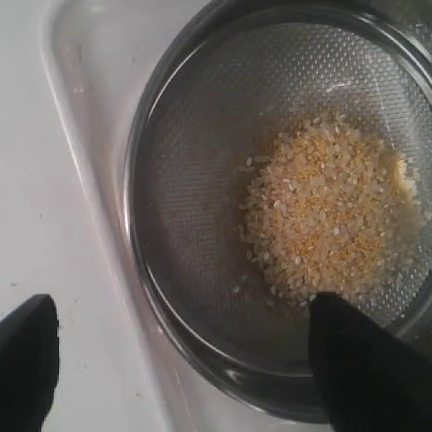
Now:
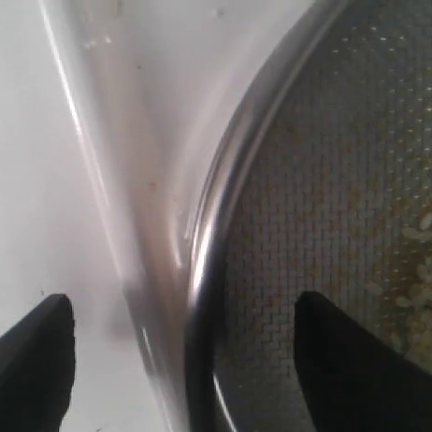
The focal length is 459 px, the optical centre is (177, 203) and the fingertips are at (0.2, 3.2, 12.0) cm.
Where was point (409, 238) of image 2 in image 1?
[241, 172]
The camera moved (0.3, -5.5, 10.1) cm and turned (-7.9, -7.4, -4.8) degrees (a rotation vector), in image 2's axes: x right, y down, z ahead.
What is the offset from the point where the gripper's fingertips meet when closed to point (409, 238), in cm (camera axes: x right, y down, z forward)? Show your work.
In image 1: (241, 172)
Lens distortion: small
With the camera's turn undone = (241, 172) rotated by (7.9, 7.4, 4.8) degrees = (310, 114)
Disparity in y = 114 − 238 = -124 px
Pixels from centre = 114 − 203 = -89 px
Depth = (focal length × move down − pixels from centre × move ahead) / disparity = (459 × (-5.5) − (-89) × 10.1) / (-124) = (-2524.5 − (-898.9)) / (-124) = -1625.6 / (-124) = 13.1 cm
Right of the camera = (x − centre x) × depth / focal length = (409 − 177) × 13.1 / 459 = 6.6 cm
Down from the camera = (y − centre y) × depth / focal length = (238 − 203) × 13.1 / 459 = 1.0 cm
Offset = (right, down, depth) − fingertips = (6.6, 1.0, 13.1) − (0.2, 3.2, 12.0) = (6.4, -2.2, 1.1) cm
Between the fingers? no
